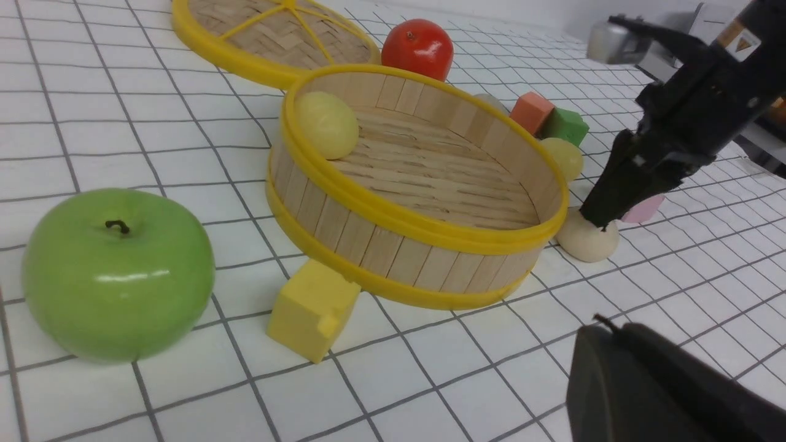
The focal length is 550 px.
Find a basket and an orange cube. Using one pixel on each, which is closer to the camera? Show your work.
Basket: at (402, 224), depth ≈ 31.7 cm
Orange cube: at (533, 108), depth ≈ 61.6 cm
Compare the depths: 31.7 < 61.6
Closer: basket
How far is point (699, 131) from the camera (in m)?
0.372
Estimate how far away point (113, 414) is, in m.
0.243
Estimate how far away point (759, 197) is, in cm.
73.0
